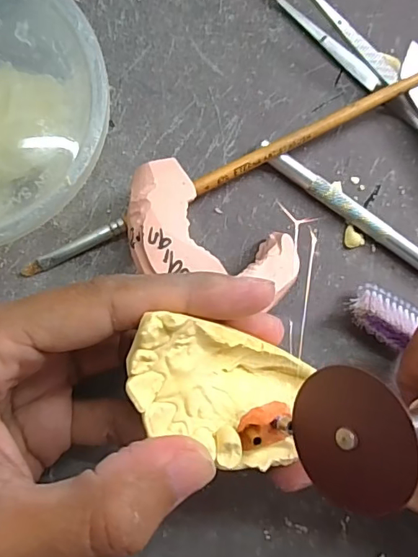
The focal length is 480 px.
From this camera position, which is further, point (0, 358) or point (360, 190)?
point (360, 190)

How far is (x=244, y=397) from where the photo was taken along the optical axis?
14.0cm

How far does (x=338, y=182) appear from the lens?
0.222 m

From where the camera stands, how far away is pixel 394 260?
0.226 metres

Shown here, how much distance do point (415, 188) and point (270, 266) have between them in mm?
92

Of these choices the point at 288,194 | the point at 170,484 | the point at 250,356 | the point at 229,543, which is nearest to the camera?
the point at 170,484

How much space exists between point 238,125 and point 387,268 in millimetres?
91

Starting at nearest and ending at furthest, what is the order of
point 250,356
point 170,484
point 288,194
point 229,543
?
point 170,484 → point 250,356 → point 229,543 → point 288,194

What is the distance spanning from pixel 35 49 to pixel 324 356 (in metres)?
0.166

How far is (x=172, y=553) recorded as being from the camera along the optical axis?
18.8 centimetres

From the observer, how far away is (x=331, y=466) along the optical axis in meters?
0.125

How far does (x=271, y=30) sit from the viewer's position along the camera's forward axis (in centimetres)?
22.4

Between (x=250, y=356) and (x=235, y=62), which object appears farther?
(x=235, y=62)

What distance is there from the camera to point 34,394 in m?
0.153

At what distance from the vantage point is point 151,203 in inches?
6.65

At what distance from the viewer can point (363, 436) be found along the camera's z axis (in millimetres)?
120

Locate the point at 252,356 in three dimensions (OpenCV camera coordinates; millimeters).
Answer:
(12, 23, 144)

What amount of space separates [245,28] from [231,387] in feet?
0.547

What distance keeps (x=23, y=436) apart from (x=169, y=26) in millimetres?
181

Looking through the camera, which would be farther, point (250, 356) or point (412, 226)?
point (412, 226)

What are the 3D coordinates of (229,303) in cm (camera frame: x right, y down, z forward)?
(0.5, 0.7, 13.2)

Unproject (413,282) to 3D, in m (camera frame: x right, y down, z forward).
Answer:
(0.088, 0.001, 0.227)

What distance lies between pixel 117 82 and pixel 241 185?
70 mm
